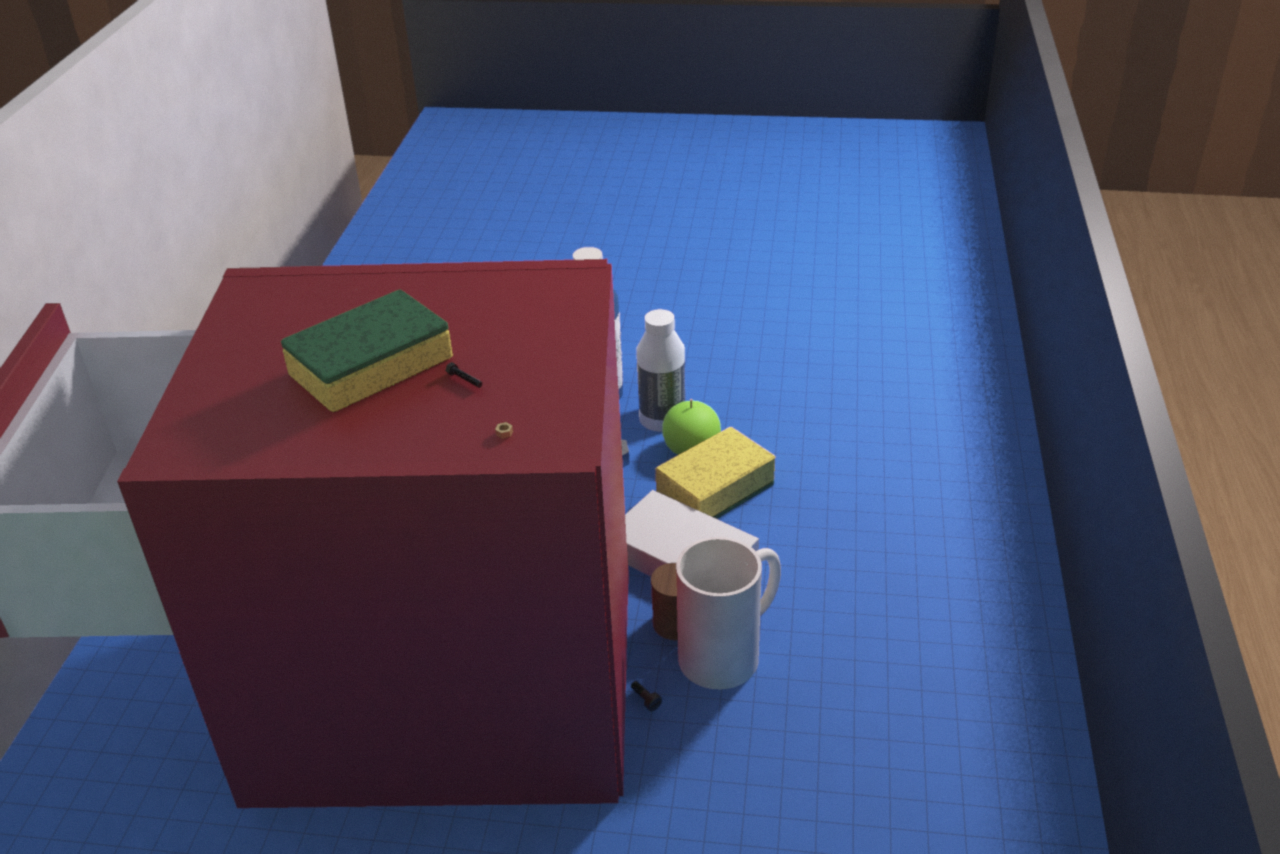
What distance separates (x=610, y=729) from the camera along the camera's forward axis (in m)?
0.946

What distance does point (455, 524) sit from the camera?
0.824m

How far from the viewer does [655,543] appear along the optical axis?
1.193 m

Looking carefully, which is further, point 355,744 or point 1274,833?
point 355,744

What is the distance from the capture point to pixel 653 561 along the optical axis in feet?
3.880

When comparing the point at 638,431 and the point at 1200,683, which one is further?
the point at 638,431

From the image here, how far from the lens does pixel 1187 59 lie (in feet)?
10.172

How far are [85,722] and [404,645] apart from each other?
1.214 ft

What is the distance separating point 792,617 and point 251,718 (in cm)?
47.2

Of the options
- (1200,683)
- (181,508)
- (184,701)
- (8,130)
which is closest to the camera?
(1200,683)

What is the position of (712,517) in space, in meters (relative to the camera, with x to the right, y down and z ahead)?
(0.069, 0.086, 1.220)

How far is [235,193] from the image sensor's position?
173.3cm

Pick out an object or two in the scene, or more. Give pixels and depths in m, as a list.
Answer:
- sponge [717,473]: 1.254 m
- bottle [659,369]: 1.323 m

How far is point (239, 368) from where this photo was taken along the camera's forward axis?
901mm

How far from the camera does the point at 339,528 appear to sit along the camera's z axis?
827 mm

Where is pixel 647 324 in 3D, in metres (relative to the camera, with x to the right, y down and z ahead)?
(0.008, -0.104, 1.309)

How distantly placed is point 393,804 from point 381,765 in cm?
4.8

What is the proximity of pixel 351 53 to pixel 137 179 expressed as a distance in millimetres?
2118
